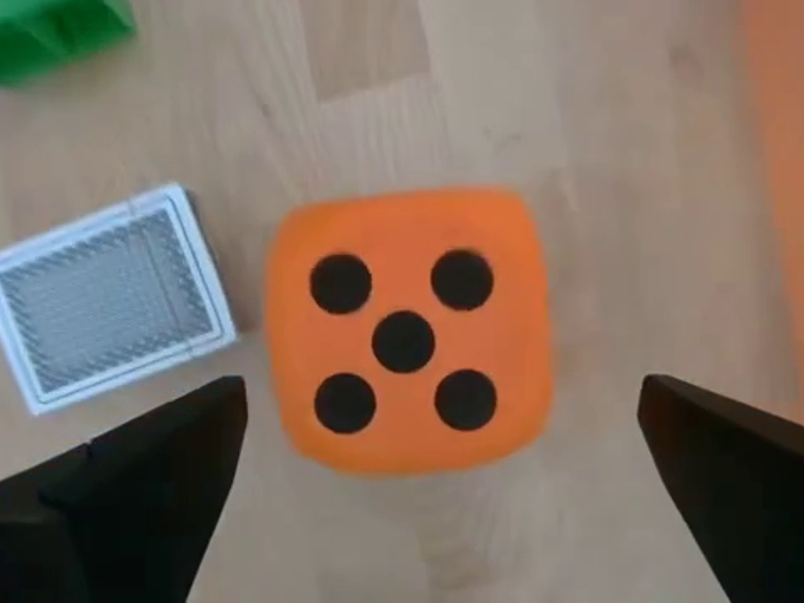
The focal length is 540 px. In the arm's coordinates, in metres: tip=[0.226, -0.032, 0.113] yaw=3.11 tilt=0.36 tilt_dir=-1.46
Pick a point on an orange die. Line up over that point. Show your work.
Orange die: pixel (411, 327)
Going straight down, the gripper lands at: (435, 372)
Offset right in the picture ≈ -0.006 m
Offset up in the picture ≈ 0.012 m
Picture right, in the arm's axes = (cos(yaw), sin(yaw)) = (cos(3.11), sin(3.11)) = (-1.000, 0.032)
Picture up, in the arm's axes = (-sin(yaw), cos(yaw)) = (-0.032, -1.000)
Move = offset right × picture right + offset up × picture up = -0.006 × (-1.000, 0.032) + 0.012 × (-0.032, -1.000) = (0.006, -0.012) m
Target = tip + move = (0.226, -0.032) + (0.006, -0.012) = (0.232, -0.044) m
Length of the move = √(0.006² + (-0.012)²) = 0.013 m
Lined up before the move (within 0.02 m)? 0.013 < 0.02, so yes
